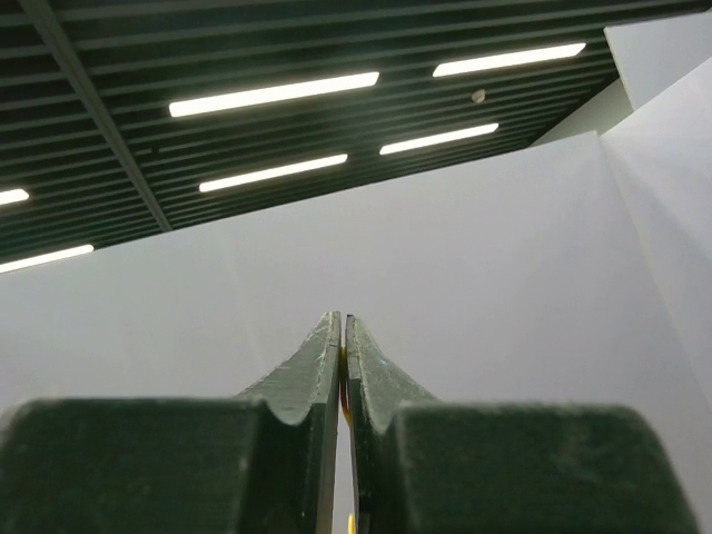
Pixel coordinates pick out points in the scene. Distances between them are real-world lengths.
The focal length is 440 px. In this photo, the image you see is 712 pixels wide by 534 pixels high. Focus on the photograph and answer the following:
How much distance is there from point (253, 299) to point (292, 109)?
2133mm

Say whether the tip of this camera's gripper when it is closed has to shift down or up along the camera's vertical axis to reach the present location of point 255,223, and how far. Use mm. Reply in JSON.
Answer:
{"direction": "up", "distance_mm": 99}

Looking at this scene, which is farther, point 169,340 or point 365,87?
point 365,87

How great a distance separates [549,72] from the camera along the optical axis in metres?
3.29

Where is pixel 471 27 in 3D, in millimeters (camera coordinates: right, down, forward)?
(677, -1330, 2359)

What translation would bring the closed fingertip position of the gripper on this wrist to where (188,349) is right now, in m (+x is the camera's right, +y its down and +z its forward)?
(-0.244, 0.104, 0.522)

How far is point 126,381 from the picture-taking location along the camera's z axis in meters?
0.64

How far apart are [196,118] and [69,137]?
23.97 inches

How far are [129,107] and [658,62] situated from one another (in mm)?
2032

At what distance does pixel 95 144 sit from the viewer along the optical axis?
7.151 feet

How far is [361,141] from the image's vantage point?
3.30m

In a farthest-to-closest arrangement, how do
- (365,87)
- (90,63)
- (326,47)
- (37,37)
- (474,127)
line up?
(474,127) → (365,87) → (326,47) → (90,63) → (37,37)

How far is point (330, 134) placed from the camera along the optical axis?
3039 mm

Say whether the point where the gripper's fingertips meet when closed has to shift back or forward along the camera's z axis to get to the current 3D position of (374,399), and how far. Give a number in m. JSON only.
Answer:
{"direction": "back", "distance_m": 0.073}

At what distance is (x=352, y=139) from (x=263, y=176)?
2.335 feet

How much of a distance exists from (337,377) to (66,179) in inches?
110.63

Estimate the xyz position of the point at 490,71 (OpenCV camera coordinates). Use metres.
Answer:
(0.976, -1.361, 2.958)

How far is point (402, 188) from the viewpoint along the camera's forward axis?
81.1 cm

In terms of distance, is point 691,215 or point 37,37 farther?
point 37,37

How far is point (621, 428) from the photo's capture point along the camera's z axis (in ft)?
0.11

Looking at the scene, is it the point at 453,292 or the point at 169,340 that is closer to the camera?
the point at 169,340

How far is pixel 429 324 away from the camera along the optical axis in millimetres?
769

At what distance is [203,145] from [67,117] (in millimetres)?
809

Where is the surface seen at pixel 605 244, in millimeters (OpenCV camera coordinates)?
(530, -55, 886)

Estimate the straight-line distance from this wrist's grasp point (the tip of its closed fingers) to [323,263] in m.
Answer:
0.60

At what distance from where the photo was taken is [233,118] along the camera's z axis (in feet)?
8.00

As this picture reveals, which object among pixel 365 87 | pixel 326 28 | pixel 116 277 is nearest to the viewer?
pixel 116 277
